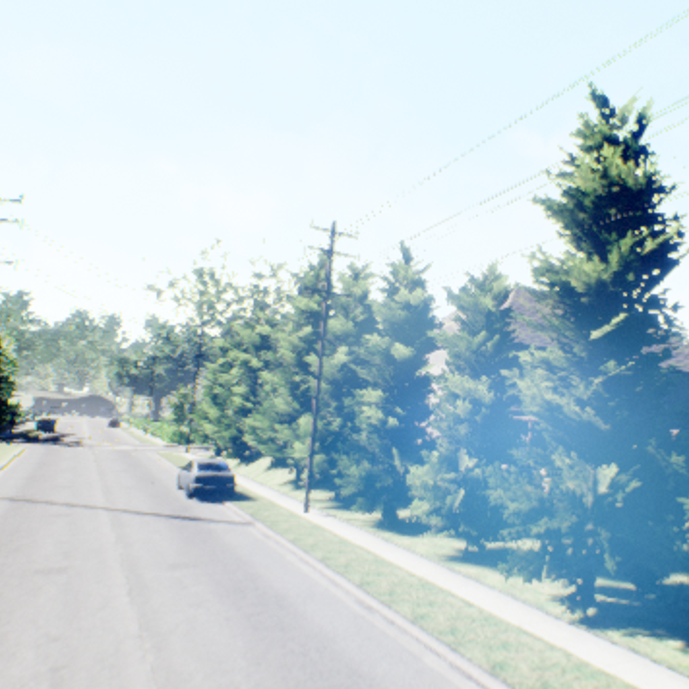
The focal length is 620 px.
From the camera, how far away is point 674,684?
8.78 m

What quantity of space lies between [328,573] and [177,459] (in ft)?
116

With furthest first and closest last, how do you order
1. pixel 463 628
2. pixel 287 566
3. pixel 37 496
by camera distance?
pixel 37 496, pixel 287 566, pixel 463 628

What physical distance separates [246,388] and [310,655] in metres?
34.5

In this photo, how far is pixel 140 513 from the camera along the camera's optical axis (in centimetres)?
2353

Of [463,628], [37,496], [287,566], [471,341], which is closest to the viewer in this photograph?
[463,628]

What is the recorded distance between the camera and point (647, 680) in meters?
8.93

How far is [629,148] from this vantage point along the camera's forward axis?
1396cm

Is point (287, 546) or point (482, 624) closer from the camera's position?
point (482, 624)

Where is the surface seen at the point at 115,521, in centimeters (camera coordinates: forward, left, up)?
(2172, 725, -585)

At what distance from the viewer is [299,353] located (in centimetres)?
3435

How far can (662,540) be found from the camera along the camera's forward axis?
11419 millimetres

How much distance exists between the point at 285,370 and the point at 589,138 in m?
22.5

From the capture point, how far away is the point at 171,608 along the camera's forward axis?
40.9 ft

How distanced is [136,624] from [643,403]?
11.2m

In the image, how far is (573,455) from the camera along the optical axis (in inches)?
484

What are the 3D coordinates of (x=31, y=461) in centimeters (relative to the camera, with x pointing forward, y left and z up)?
(4140, 1844, -725)

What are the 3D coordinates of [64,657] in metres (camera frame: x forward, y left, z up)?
(9.97, 4.04, -4.68)

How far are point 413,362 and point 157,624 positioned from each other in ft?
45.6

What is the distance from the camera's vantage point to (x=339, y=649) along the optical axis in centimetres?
1043

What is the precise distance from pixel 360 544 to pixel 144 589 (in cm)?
709

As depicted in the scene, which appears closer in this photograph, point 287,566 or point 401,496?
point 287,566

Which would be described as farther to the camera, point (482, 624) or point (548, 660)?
point (482, 624)
